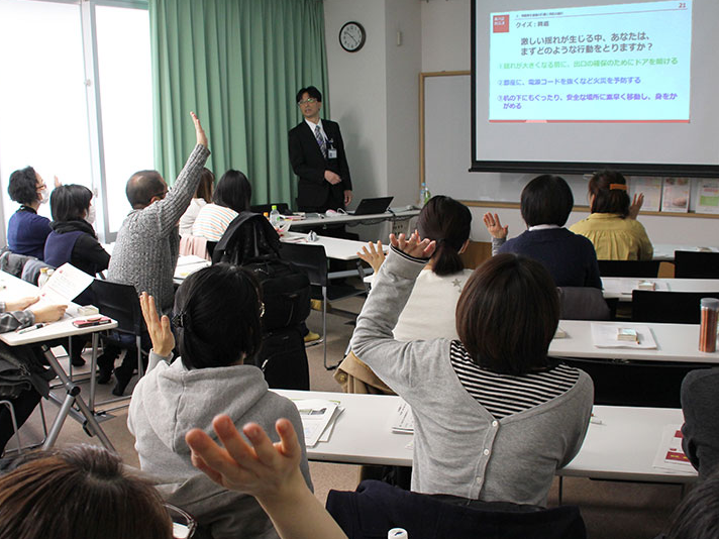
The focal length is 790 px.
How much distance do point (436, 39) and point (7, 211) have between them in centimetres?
456

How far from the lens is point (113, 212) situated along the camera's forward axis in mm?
6471

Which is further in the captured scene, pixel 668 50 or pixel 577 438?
pixel 668 50

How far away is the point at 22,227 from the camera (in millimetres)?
4844

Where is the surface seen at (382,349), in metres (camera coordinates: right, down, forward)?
(0.06, 0.21, 2.05)

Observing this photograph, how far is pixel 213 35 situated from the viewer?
6.91 metres

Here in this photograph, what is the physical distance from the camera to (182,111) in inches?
266

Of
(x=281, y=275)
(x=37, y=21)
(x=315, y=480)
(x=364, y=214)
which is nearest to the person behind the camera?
(x=315, y=480)

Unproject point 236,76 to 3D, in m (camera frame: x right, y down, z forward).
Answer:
(-1.11, -1.75, 7.16)

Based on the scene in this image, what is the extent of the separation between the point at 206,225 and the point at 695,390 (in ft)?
12.2

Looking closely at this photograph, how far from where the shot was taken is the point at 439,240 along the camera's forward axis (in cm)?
303

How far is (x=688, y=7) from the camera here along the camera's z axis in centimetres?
652

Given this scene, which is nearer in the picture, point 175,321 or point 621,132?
point 175,321

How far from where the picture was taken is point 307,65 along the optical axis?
784 centimetres

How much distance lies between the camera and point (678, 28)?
661 centimetres

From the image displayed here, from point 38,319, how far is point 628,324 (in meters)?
2.61

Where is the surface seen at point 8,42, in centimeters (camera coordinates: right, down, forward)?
(-253, -164, 563)

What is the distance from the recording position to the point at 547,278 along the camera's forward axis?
6.27 feet

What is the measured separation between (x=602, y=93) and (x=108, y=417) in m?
5.05

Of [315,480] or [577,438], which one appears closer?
[577,438]

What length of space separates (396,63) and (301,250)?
3.27 metres

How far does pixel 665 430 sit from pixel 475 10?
5828 mm

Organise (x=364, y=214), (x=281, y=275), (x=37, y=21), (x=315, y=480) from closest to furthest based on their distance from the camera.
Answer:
(x=315, y=480), (x=281, y=275), (x=37, y=21), (x=364, y=214)
